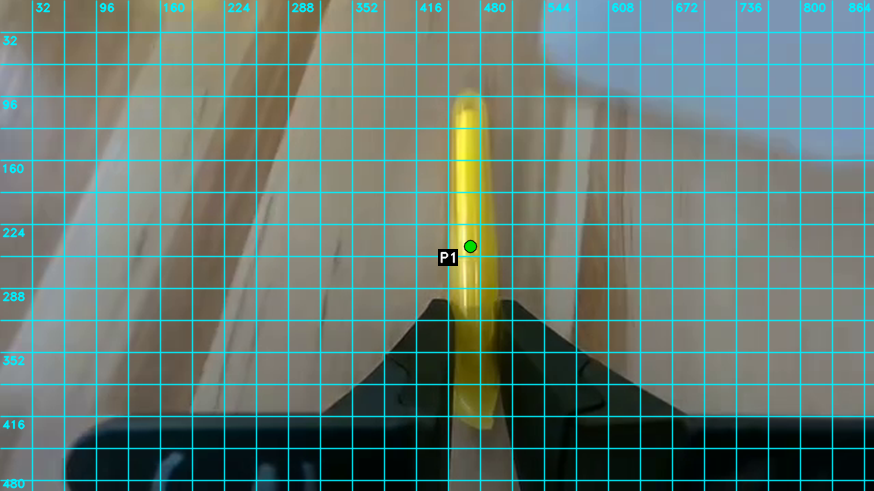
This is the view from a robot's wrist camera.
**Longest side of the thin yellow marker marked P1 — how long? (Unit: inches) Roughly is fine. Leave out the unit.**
3

